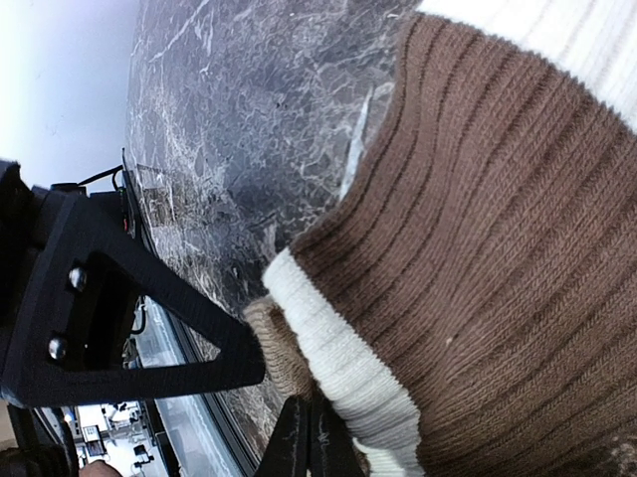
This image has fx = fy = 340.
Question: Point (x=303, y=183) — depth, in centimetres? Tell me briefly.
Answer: In this image, the depth of point (x=303, y=183) is roughly 9.6 cm.

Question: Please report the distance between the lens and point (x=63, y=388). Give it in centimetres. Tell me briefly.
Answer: Along the camera's viewing axis, point (x=63, y=388) is 6.9 cm out.

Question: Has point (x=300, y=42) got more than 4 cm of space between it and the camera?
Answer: Yes

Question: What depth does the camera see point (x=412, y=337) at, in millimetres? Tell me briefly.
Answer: Along the camera's viewing axis, point (x=412, y=337) is 65 mm out.

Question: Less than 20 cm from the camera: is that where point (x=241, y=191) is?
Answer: Yes

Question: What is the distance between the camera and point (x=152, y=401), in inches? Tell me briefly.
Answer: Along the camera's viewing axis, point (x=152, y=401) is 26.5 in out.

